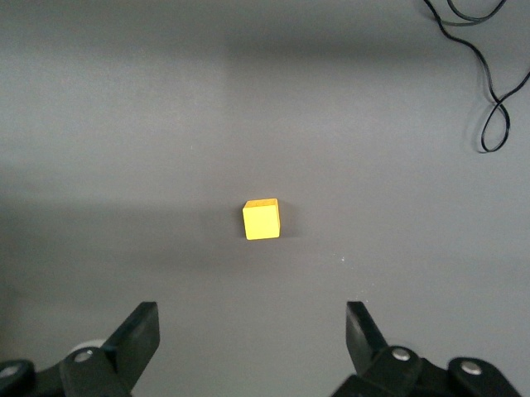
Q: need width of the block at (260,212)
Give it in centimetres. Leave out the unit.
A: 5.2
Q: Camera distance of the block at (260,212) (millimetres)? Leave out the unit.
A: 480
